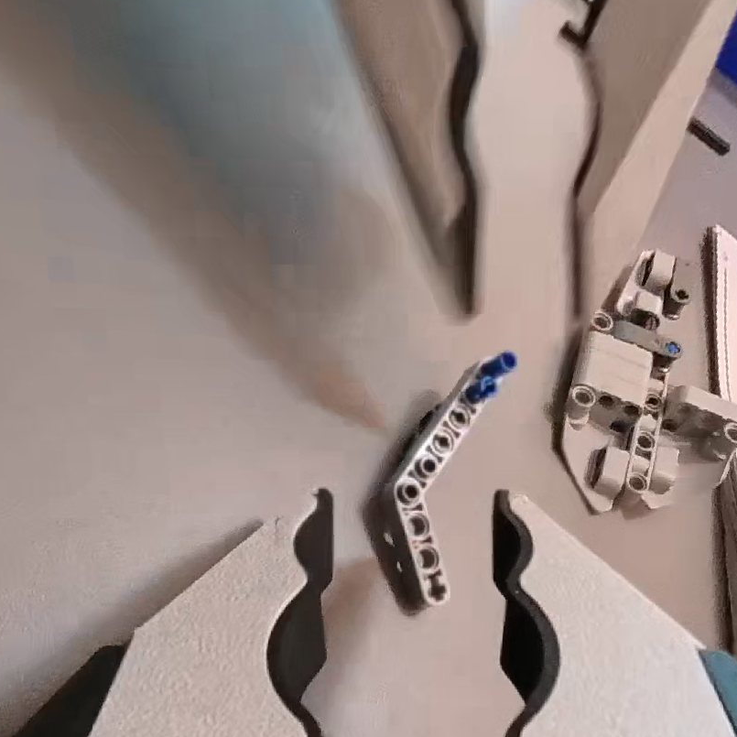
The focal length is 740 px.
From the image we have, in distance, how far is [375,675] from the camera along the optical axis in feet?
0.51

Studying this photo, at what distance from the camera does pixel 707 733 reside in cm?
7.1

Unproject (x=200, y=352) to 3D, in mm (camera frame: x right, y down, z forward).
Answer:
(-38, 0, 177)

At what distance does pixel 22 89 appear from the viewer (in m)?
0.19

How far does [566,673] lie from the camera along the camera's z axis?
8.1 cm

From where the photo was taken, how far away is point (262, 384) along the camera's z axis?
18.0cm

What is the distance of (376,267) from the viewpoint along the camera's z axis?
0.712ft

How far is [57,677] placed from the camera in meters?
0.13

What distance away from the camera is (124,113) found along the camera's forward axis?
199 millimetres

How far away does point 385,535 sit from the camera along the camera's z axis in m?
0.17
